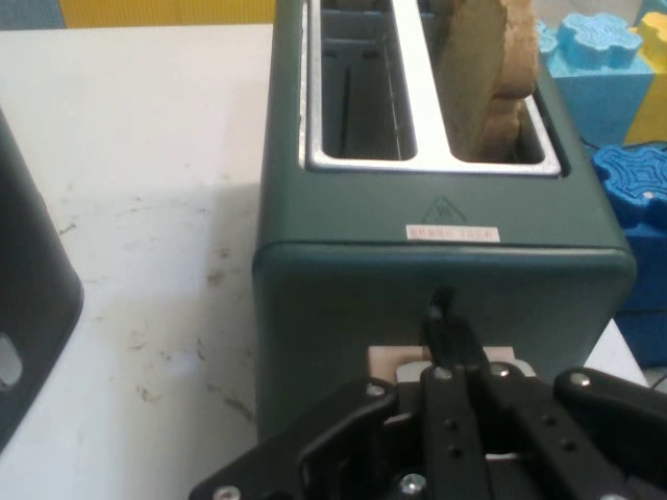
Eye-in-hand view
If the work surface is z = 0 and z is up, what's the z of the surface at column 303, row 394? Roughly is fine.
75 millimetres

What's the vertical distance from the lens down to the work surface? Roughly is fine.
298 millimetres

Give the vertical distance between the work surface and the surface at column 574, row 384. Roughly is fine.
181 millimetres

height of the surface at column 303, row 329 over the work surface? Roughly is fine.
120 millimetres

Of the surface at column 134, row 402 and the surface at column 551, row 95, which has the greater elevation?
The surface at column 551, row 95

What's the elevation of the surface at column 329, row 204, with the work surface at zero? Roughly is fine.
157 millimetres

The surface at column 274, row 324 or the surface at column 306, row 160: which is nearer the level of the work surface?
The surface at column 274, row 324

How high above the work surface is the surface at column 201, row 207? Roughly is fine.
0 millimetres

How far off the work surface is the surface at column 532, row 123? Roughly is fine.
158 millimetres

